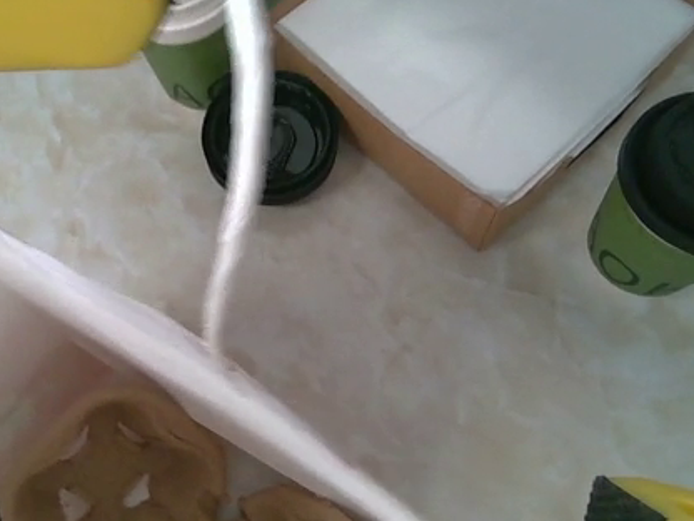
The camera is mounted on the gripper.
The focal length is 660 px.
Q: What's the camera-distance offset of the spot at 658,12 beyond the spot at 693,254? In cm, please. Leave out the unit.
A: 11.8
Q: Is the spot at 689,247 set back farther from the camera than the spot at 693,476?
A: no
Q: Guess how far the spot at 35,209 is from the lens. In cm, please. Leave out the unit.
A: 44.8
